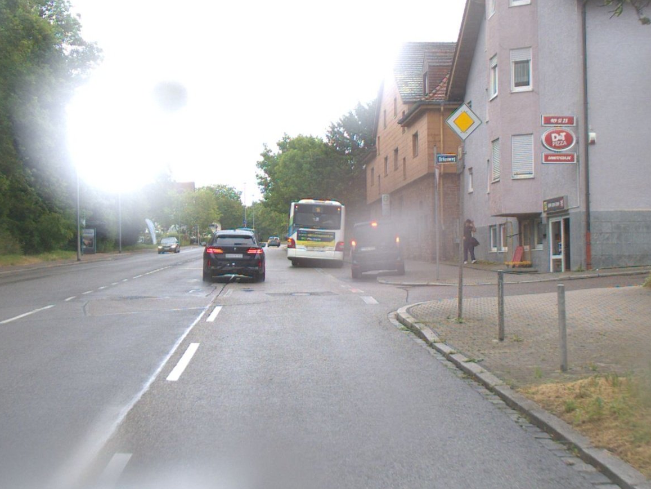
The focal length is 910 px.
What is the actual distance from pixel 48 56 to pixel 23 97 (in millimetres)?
7723

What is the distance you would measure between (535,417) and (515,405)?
15.2 inches

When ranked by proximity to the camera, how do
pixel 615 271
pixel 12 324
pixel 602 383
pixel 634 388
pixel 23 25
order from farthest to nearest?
1. pixel 23 25
2. pixel 615 271
3. pixel 12 324
4. pixel 602 383
5. pixel 634 388

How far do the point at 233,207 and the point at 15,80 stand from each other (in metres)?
19.6

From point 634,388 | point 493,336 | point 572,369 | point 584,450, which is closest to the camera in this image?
point 584,450

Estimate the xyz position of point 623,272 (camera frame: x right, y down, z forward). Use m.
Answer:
(8.14, 0.72, 25.24)

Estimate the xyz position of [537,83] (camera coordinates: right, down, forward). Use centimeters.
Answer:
(701, -508, 3037)

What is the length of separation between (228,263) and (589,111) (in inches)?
445

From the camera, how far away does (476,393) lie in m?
8.62

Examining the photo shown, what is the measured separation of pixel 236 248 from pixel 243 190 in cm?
164

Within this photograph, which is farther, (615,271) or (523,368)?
(615,271)

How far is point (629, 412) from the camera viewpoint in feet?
22.5

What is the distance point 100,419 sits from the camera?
23.5ft

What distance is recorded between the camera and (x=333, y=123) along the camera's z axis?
6557cm

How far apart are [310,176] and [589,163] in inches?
1562

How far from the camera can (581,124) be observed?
1052 inches

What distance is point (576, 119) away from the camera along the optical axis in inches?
1055

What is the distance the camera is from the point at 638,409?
6.86 metres

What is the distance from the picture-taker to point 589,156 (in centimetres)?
2660

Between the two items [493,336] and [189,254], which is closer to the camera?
[493,336]

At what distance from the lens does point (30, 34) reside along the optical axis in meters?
42.2

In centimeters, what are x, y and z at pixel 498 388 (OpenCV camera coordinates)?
(168, 133, 896)

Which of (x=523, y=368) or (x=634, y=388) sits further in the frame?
(x=523, y=368)
